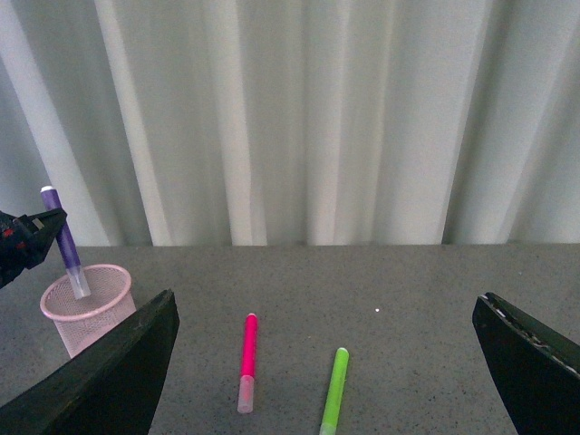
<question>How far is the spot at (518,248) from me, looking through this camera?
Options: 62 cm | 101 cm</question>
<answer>62 cm</answer>
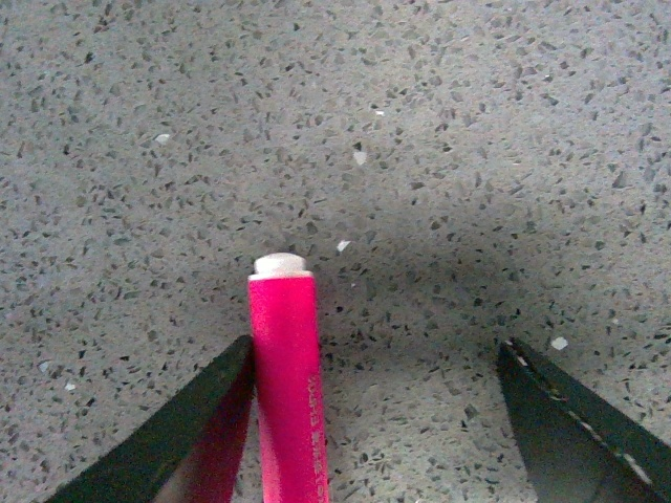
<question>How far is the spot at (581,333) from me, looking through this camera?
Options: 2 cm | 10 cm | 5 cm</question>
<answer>10 cm</answer>
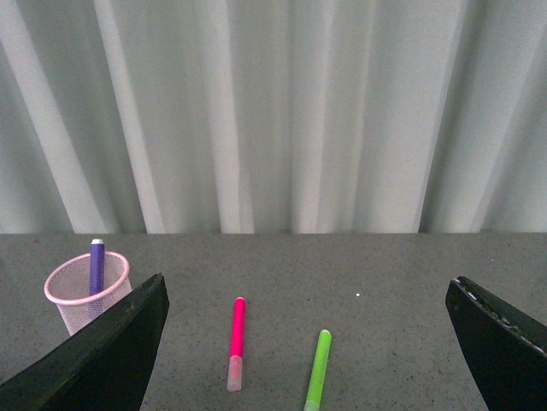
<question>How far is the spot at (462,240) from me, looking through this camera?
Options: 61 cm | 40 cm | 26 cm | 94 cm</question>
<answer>61 cm</answer>
